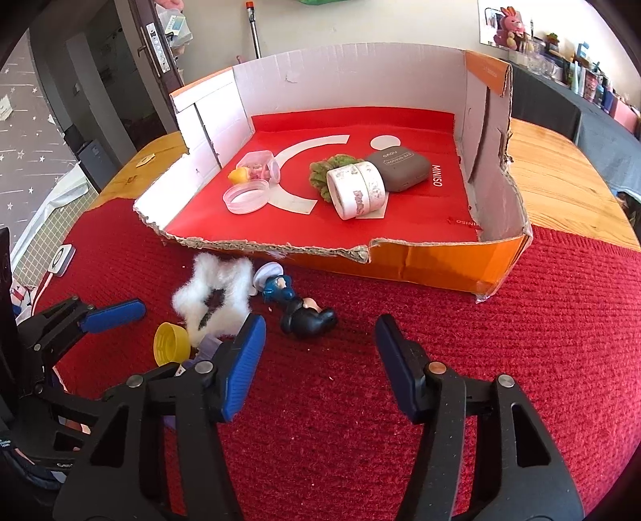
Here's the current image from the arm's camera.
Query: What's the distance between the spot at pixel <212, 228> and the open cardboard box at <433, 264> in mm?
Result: 169 mm
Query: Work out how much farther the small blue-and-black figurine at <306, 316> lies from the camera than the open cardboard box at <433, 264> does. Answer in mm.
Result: 22 mm
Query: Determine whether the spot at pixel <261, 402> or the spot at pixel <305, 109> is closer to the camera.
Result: the spot at pixel <261, 402>
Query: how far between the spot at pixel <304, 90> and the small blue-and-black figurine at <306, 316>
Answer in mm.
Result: 261 mm
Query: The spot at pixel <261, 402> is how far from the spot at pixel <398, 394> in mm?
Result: 75 mm
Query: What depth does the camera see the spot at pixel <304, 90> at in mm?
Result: 248 mm
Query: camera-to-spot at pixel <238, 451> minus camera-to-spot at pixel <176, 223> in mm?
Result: -113 mm
